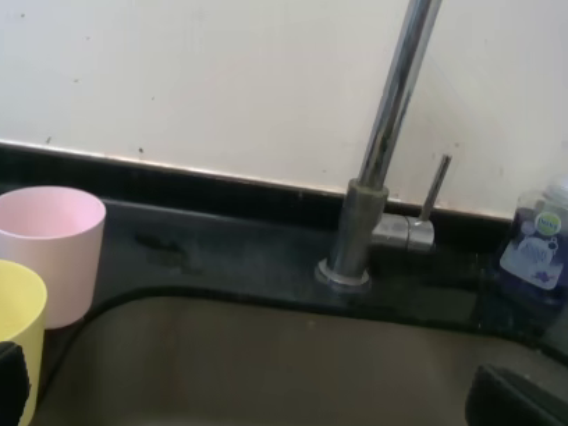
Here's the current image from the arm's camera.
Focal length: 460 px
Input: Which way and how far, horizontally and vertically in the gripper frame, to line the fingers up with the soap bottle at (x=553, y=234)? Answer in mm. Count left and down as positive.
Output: [-285, 142]
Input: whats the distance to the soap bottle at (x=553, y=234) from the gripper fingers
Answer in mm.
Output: 443
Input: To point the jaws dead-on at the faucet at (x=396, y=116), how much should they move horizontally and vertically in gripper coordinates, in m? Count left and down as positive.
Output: [-0.114, 0.026]
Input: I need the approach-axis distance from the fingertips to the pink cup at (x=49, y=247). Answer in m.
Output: 0.167
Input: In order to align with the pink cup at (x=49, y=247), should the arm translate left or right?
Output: left
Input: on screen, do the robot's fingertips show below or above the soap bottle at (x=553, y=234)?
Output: below
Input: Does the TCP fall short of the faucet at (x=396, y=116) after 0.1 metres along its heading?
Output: yes
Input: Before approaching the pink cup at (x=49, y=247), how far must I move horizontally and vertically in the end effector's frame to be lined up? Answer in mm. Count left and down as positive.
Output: [126, 73]
